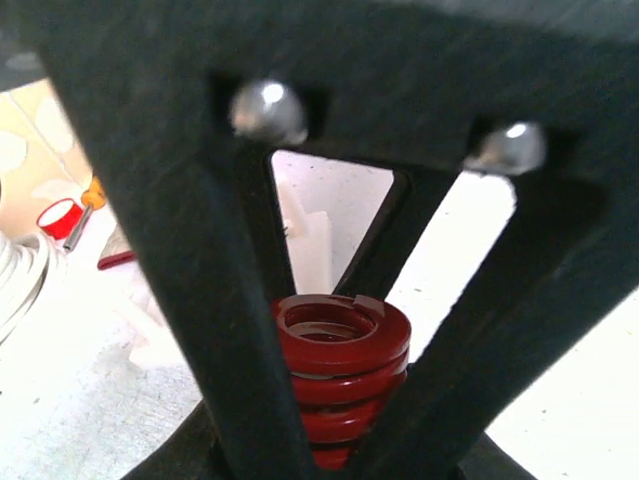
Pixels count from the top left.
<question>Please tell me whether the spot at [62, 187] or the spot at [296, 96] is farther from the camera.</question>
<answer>the spot at [62, 187]</answer>
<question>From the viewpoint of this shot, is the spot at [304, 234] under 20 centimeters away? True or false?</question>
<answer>false</answer>
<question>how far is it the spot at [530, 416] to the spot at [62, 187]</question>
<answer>60.9 centimeters</answer>
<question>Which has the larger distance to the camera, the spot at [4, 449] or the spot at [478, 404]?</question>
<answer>the spot at [4, 449]</answer>
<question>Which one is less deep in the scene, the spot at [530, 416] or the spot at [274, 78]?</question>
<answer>the spot at [274, 78]</answer>
